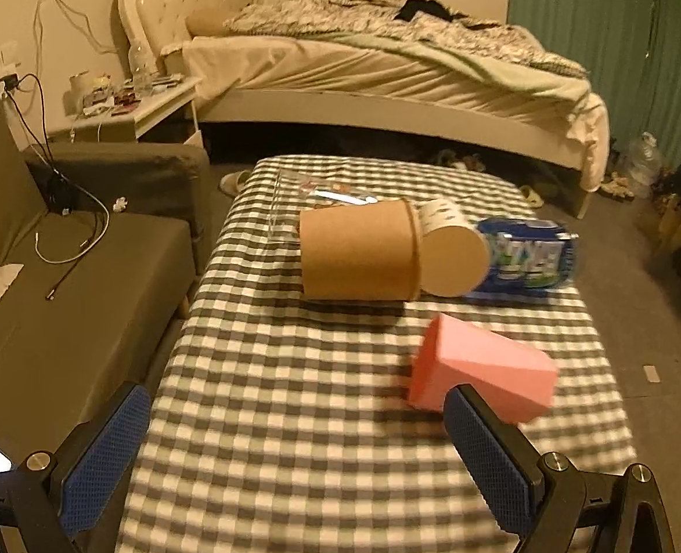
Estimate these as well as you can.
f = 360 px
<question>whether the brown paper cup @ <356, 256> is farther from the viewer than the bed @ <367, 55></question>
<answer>no</answer>
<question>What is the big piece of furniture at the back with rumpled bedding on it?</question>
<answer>A bed</answer>
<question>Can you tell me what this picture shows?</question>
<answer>A two-fingered gripper reaches over a checkered cloth holding a few containers and a shiny packet, with a sofa to the left and a bed behind.</answer>
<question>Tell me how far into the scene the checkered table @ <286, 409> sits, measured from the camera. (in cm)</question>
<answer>22.9 cm</answer>
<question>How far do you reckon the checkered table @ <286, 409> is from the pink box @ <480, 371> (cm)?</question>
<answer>13.0 cm</answer>
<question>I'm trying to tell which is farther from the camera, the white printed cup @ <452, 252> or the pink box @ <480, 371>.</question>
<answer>the white printed cup</answer>
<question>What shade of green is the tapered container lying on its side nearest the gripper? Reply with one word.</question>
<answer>Pink</answer>
